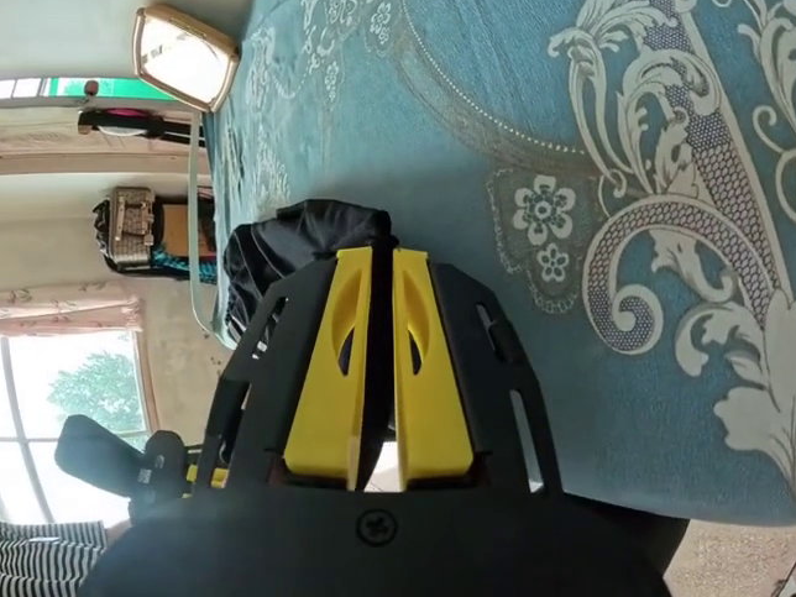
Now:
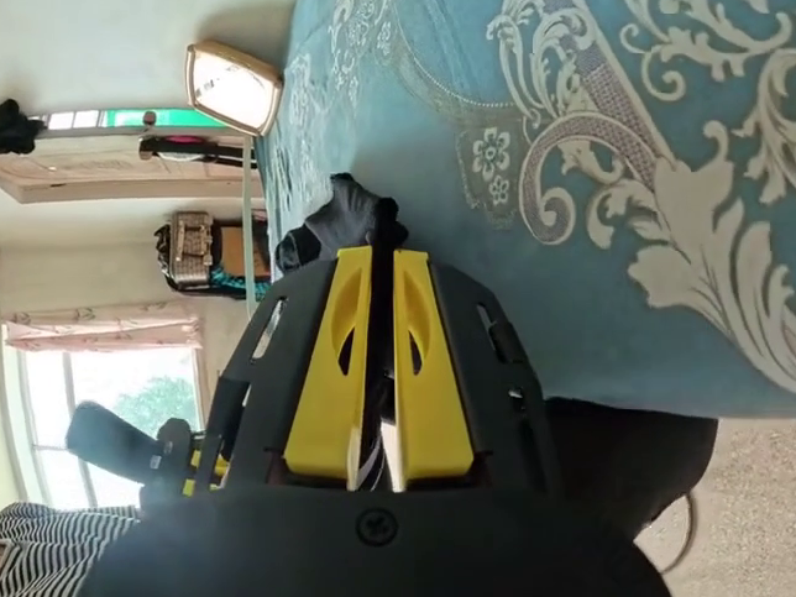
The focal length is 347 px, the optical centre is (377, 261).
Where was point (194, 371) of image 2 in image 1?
[135, 353]
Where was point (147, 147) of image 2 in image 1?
[88, 120]
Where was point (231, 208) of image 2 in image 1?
[175, 184]
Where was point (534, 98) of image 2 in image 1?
[619, 156]
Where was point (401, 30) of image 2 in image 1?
[407, 14]
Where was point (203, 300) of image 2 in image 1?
[143, 282]
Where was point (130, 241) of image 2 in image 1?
[67, 217]
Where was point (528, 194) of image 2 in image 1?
[597, 281]
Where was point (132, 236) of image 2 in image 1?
[70, 212]
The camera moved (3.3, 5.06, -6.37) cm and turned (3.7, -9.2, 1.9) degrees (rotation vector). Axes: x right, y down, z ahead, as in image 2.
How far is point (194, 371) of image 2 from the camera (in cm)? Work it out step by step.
Same point in image 1: (135, 353)
Lens distortion: too large to triangulate
Depth: about 264.2 cm
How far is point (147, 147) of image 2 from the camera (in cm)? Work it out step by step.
Same point in image 1: (88, 120)
Lens distortion: too large to triangulate
Depth: about 115.5 cm
